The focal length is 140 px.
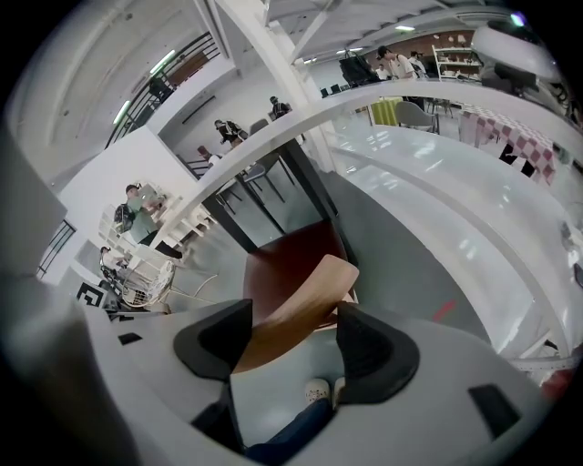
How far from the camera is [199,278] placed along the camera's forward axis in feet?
4.644

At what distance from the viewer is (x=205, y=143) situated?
3296 millimetres

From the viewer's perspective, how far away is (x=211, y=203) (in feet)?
1.476

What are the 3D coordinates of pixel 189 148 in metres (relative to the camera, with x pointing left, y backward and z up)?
(3.152, -3.193, 2.601)

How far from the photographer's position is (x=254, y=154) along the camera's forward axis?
7.09 inches

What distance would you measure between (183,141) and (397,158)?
5.105m

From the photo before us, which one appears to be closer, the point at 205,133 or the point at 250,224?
the point at 250,224

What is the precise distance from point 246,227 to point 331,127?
1.376 metres

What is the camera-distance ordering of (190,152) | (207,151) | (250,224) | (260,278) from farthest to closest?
(190,152) > (207,151) > (250,224) > (260,278)

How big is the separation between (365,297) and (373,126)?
4.816ft

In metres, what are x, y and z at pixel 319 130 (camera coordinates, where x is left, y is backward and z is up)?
(-0.247, -1.094, 0.968)

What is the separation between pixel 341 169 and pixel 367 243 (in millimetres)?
862

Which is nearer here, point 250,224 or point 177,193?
point 250,224

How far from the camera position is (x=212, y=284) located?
124.2 centimetres

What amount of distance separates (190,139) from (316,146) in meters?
4.235

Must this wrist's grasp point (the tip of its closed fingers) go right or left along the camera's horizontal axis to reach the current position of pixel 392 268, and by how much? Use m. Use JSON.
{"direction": "right", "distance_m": 0.528}

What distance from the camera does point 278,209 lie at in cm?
146.1

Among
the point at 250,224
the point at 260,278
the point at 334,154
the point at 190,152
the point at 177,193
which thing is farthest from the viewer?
the point at 190,152

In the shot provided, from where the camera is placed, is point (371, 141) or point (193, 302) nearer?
point (371, 141)

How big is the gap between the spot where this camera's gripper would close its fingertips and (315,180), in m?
0.401

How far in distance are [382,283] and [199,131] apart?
516.8cm

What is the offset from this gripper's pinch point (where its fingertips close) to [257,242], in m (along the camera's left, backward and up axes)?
(0.332, -1.184, -0.027)

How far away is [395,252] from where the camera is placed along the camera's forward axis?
65.5 cm

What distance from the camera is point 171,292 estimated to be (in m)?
1.554

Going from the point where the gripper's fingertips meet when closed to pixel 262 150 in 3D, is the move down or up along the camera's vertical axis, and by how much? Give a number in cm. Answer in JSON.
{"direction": "up", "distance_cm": 17.3}

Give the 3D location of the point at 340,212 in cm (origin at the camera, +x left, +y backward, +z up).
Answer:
(-36.5, -102.1, 16.7)

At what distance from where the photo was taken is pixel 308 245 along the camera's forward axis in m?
0.414
